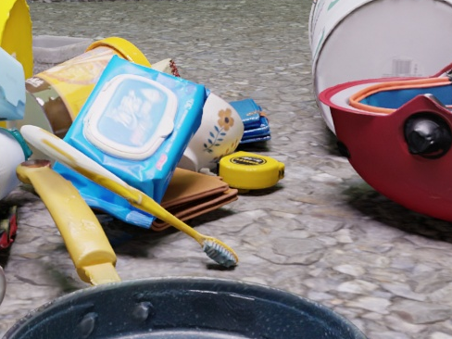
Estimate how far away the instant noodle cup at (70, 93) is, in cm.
79.6
